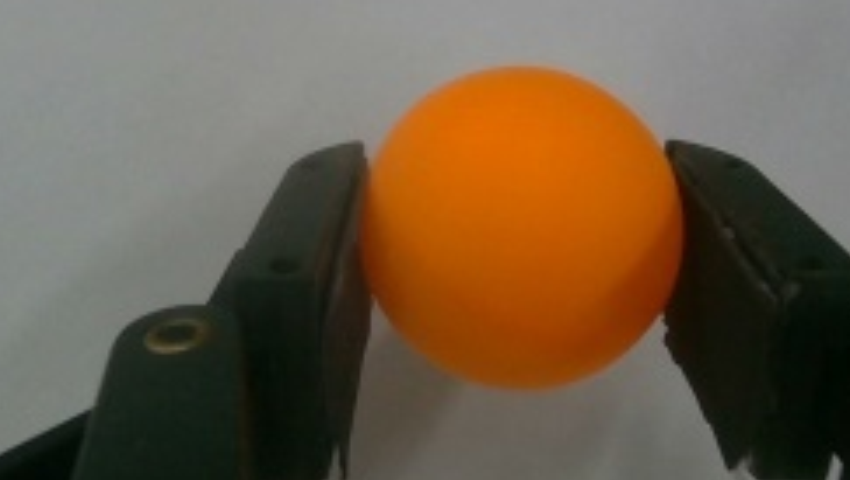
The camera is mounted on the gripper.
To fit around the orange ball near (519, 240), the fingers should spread 3 cm.
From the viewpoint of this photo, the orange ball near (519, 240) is 7 cm away.
